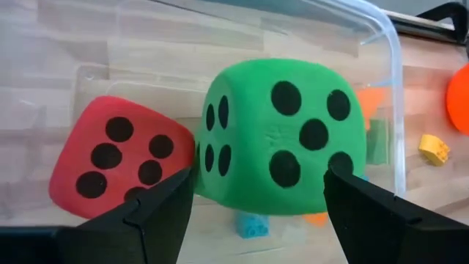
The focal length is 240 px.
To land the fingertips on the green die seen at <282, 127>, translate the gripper 1 cm right, 2 cm up and 1 cm forward.
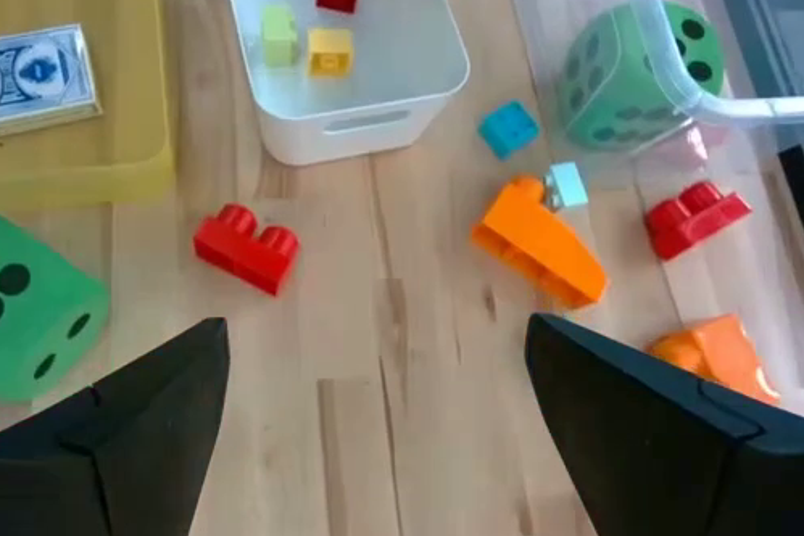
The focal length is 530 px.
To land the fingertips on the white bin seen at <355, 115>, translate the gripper 0 cm left, 2 cm up and 23 cm forward.
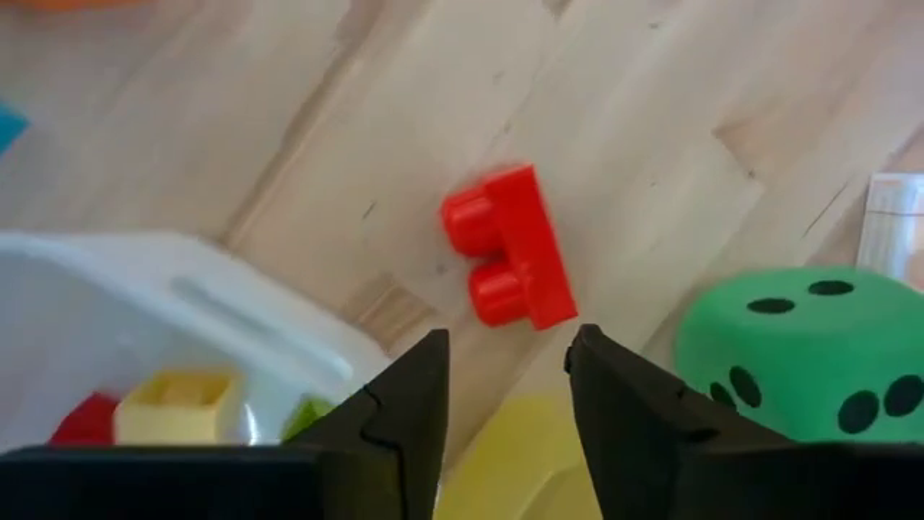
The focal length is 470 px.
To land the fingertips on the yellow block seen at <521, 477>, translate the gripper 1 cm right, 7 cm down and 4 cm forward.
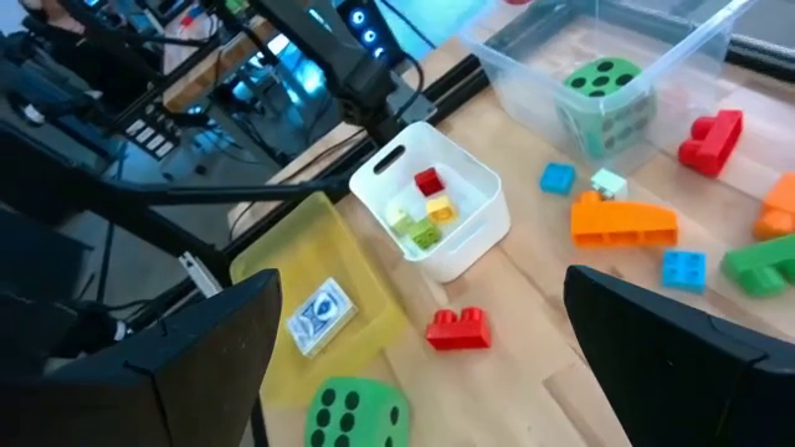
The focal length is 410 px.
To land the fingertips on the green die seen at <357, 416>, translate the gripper 5 cm left, 25 cm down and 19 cm forward.
